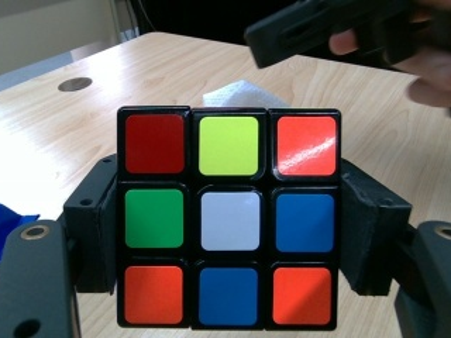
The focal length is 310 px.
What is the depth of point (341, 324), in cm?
16.1
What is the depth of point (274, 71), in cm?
42.4
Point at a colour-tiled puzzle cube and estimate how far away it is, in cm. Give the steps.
Location: (229, 179)
Endpoints: (117, 217), (338, 217)
Size in pixels = 338 - 117 = 221 px
Actual size ≈ 5.9 cm
Distance from the camera = focal length · actual size / size in pixels = 310 · 5.9 / 221 = 8.3 cm
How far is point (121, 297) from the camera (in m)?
0.08
